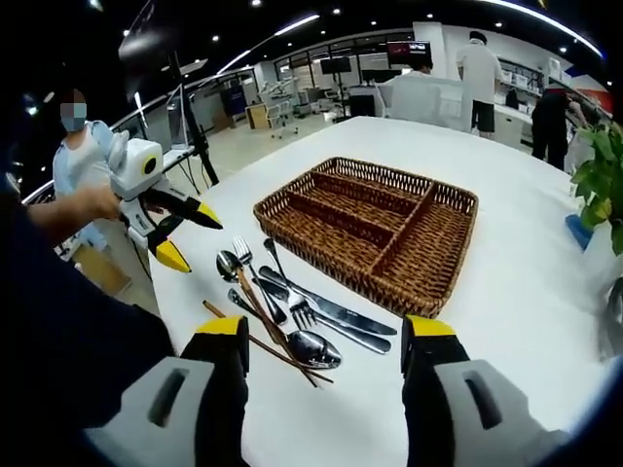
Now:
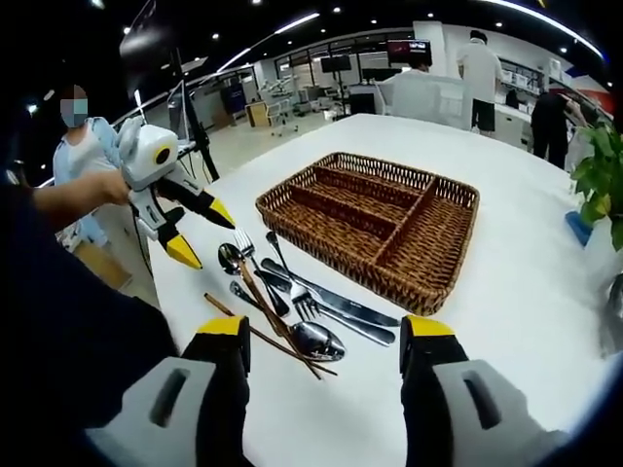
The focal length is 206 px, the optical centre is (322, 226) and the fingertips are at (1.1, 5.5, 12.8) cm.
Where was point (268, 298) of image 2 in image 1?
[266, 306]
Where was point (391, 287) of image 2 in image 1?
[387, 296]
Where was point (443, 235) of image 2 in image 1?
[441, 242]
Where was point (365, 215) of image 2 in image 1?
[362, 223]
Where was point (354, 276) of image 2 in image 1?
[351, 285]
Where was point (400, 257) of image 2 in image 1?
[397, 265]
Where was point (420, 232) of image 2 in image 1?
[418, 239]
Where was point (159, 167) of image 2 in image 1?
[147, 177]
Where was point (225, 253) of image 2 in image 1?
[223, 260]
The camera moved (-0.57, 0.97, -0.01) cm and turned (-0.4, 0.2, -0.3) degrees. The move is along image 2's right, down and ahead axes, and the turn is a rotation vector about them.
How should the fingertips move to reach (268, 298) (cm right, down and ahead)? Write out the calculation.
Match in image 1: (266, 306)
Lens distortion: small
Corrected for the turn = (266, 306) rotated by (0.4, -0.2, 0.3) degrees = (265, 304)
Parallax in y = 304 - 298 = 6 px, too small to triangulate
Depth by eye ~ 27.1 cm
Right of the camera ~ -7.6 cm
Down from the camera ~ 10.1 cm
From the fingertips = (right, down, depth) - fingertips = (-7.6, 10.1, 27.1) - (1.1, 5.5, 12.8) = (-8.7, 4.6, 14.3) cm
Is that point where the fingertips would close? no
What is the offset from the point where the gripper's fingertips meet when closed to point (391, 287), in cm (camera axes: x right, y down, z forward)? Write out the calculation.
Match in image 1: (387, 296)
Lens distortion: small
Corrected for the turn = (387, 296) rotated by (0.4, -0.2, 0.3) degrees = (386, 295)
Parallax in y = 295 - 287 = 8 px, too small to triangulate
Depth by eye ~ 22.1 cm
Right of the camera ~ 7.9 cm
Down from the camera ~ 7.0 cm
From the fingertips = (right, down, depth) - fingertips = (7.9, 7.0, 22.1) - (1.1, 5.5, 12.8) = (6.8, 1.5, 9.3) cm
Is that point where the fingertips would close? no
